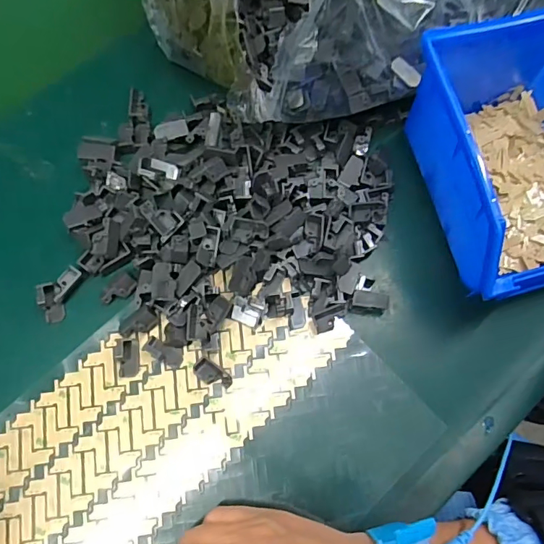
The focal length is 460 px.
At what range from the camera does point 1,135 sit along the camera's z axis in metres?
0.317

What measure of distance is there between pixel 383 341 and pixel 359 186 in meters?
0.099

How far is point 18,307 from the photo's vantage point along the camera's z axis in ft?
0.923

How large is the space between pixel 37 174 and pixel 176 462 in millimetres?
199

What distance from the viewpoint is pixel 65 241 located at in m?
0.291

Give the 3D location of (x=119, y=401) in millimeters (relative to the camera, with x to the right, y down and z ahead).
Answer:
(-87, 75, 259)

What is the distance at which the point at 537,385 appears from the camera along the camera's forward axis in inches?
10.20

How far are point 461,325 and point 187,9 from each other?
24.9 centimetres

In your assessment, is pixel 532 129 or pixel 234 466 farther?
pixel 532 129

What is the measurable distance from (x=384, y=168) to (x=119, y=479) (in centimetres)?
24.6

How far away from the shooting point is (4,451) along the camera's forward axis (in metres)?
0.250

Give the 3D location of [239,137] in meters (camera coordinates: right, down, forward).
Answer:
(-0.019, -0.082, 0.303)

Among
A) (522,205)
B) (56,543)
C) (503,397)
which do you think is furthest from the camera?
(522,205)

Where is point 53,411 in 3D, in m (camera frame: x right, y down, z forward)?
(-0.123, 0.080, 0.257)

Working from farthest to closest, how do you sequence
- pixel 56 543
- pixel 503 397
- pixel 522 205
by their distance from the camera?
pixel 522 205, pixel 503 397, pixel 56 543

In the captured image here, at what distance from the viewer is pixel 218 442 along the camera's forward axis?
251 millimetres

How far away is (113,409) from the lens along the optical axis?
0.258 meters

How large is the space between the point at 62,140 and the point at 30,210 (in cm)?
5.1

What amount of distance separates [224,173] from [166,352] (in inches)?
4.40

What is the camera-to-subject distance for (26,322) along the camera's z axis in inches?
11.01

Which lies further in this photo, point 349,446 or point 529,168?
point 529,168

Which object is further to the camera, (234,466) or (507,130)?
(507,130)

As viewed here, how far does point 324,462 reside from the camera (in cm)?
24.9
